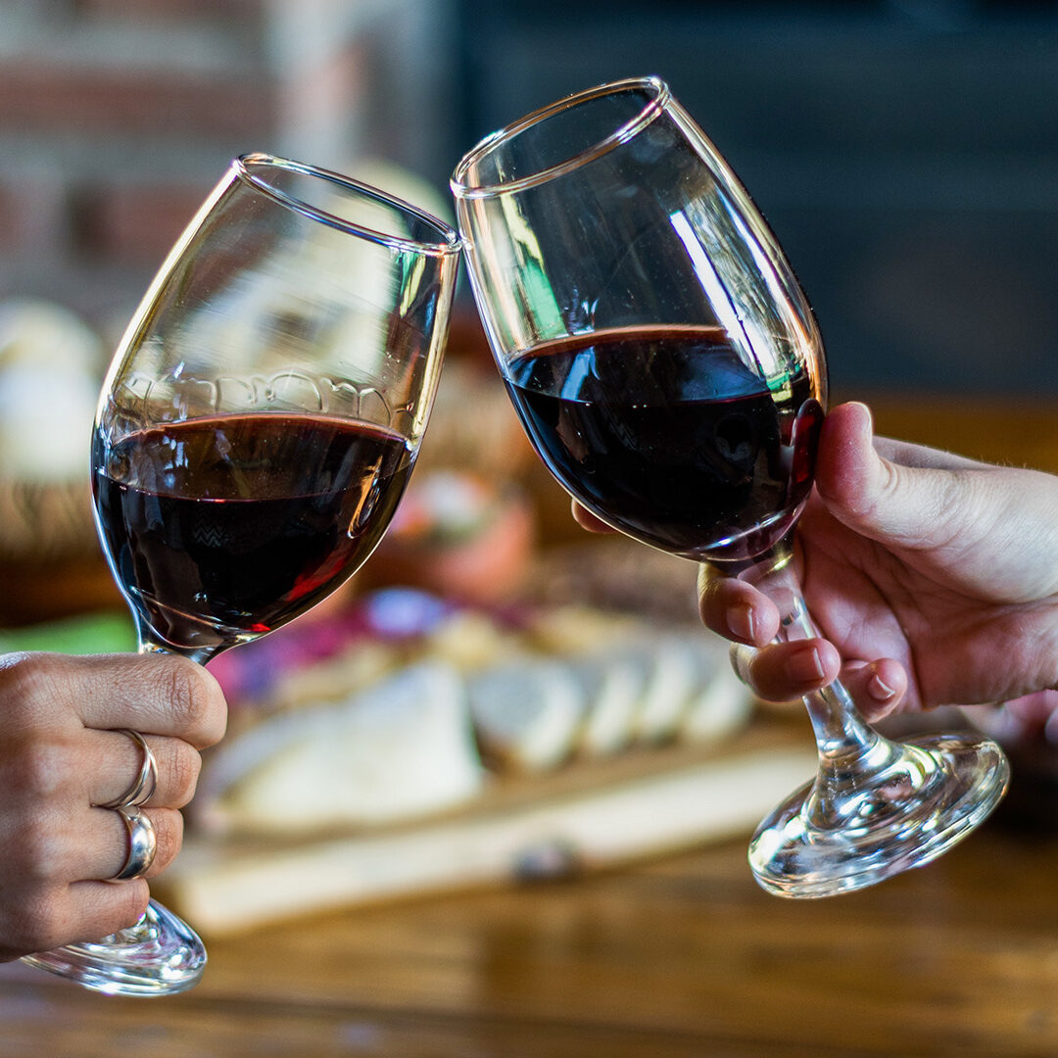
Operator: Need to know the nearer one: the wooden cutting board or the glass foot at (878, 818).
Robot: glass foot
Operator: Roughly how long would you say the glass foot at (878, 818) is (metres)? Leave out the unit.
Robot: 0.072
Operator: Actual length of the wine glass at (262, 440), please. Report lengths in metres. Leave out the unit.
Robot: 0.208
Operator: would the wine glass at (262, 440) be more than 0.2 metres across
Robot: No.
